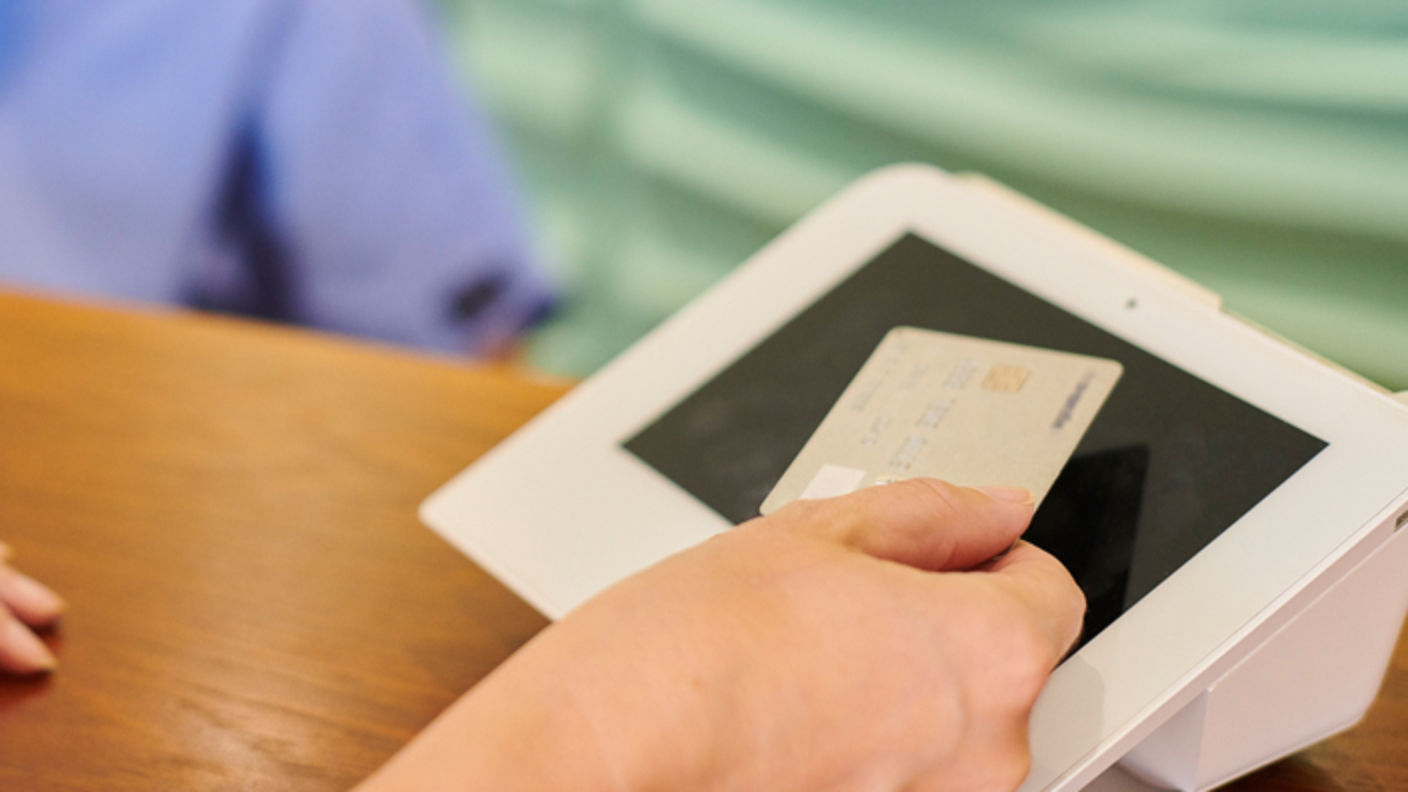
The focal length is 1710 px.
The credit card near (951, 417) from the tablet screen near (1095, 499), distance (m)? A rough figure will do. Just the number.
0.04

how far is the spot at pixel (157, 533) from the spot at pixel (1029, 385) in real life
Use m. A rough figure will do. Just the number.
0.26

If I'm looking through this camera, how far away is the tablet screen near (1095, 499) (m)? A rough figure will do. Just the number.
0.39

